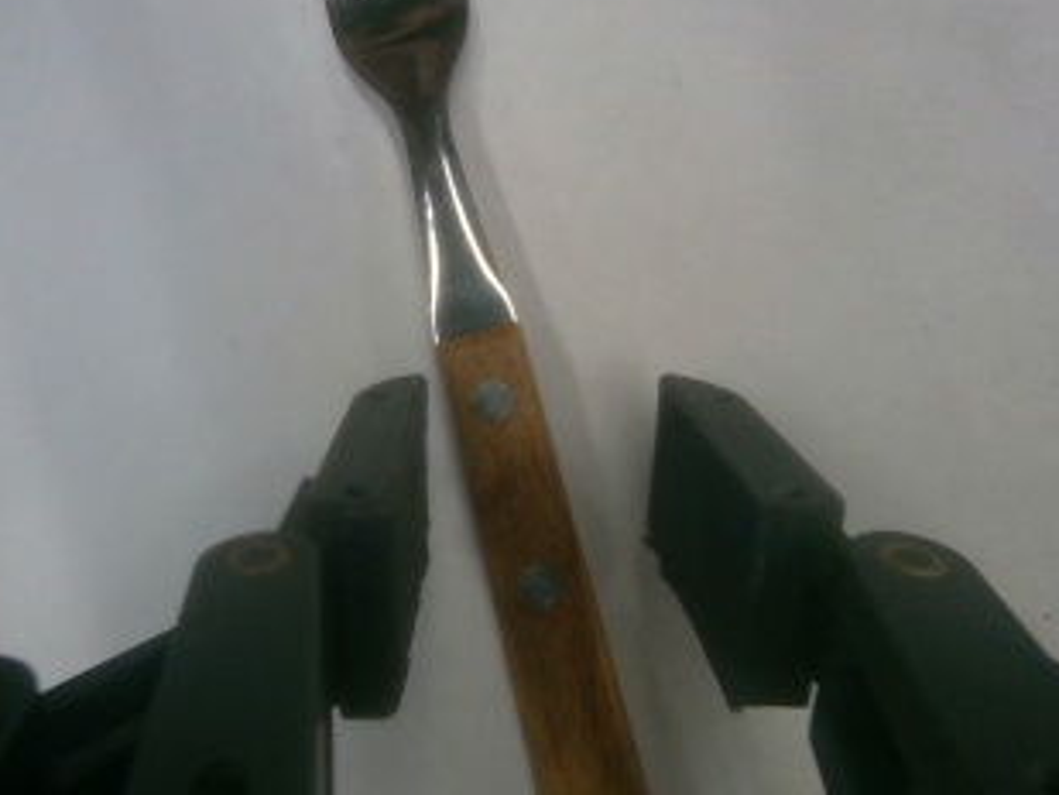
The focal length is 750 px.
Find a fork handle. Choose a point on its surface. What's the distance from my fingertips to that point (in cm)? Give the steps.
Where the fingertips would meet: pixel (534, 427), depth ≈ 11.2 cm
Fork handle: pixel (584, 762), depth ≈ 10.3 cm
Ahead = object depth - fingertip depth = 10.3 - 11.2 = -0.9 cm
Right of the fingertips ≈ 0.6 cm
Down from the fingertips ≈ 4.6 cm
Straight-line distance = √(ahead² + right² + down²) = √((-0.9)² + 0.6² + 4.6²) = 4.7 cm
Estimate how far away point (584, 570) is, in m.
0.106
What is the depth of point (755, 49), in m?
0.120
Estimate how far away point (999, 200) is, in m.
0.114
